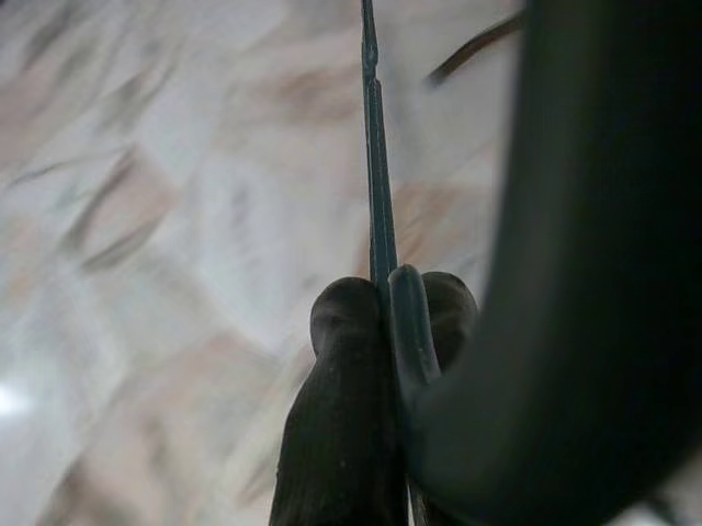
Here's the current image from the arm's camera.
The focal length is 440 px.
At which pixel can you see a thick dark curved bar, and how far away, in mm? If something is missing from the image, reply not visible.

column 581, row 275, 108 mm

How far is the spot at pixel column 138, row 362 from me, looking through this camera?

872 mm

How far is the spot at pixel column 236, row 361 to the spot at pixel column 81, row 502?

450 mm

